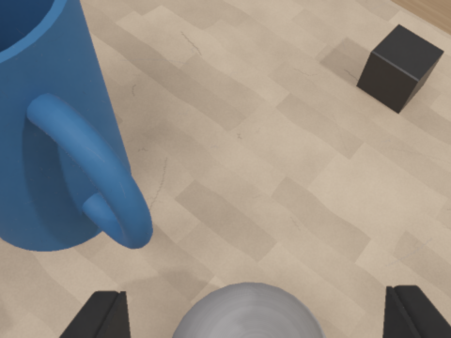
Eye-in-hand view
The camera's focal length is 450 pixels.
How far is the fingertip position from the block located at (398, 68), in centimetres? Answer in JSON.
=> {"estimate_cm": 15.9}
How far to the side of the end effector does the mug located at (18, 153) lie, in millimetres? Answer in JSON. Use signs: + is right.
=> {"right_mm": -70}
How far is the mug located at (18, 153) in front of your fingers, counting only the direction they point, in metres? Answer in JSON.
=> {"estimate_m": 0.022}
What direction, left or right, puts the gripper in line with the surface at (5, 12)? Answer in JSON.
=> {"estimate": "left"}
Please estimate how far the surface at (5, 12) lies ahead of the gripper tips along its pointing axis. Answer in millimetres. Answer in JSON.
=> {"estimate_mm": 65}
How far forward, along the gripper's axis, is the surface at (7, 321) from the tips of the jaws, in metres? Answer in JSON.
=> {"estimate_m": 0.050}
